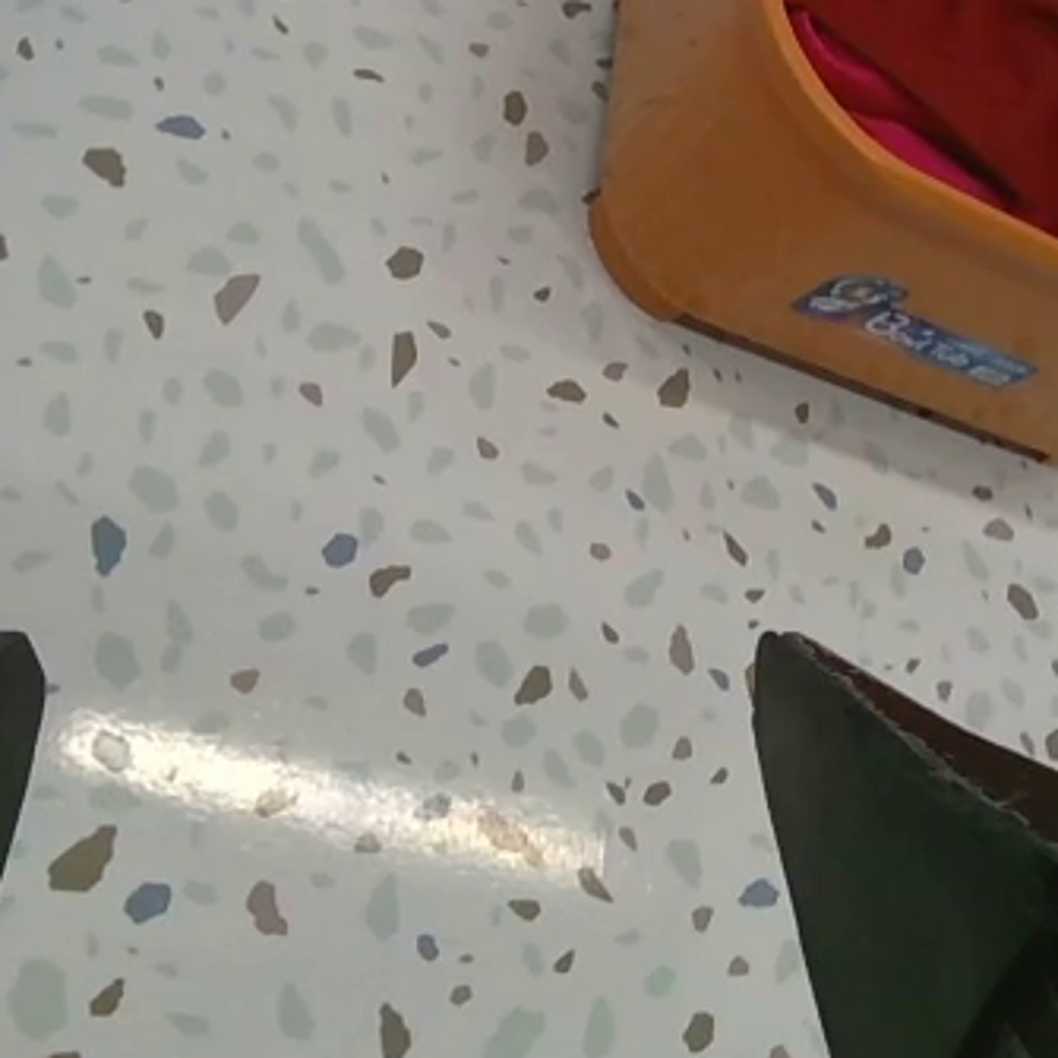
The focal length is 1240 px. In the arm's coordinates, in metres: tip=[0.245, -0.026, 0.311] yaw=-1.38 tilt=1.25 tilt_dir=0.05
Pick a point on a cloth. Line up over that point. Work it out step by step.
Cloth: pixel (1040, 39)
Going straight down, the gripper lands at: (71, 837)
Offset right in the picture ≈ 0.309 m
Offset up in the picture ≈ 0.291 m
Picture right, in the arm's axes = (cos(yaw), sin(yaw)) = (cos(-1.38), sin(-1.38)) = (0.190, -0.982)
Picture up, in the arm's axes = (-sin(yaw), cos(yaw)) = (0.982, 0.190)
Move = offset right × picture right + offset up × picture up = 0.309 × (0.190, -0.982) + 0.291 × (0.982, 0.190) = (0.344, -0.248) m
Goal = tip + move = (0.245, -0.026) + (0.344, -0.248) = (0.589, -0.274) m
Distance to move = √(0.344² + (-0.248)²) = 0.424 m
Lined up before the move (within 0.02 m)? 0.424 ≥ 0.02, so no
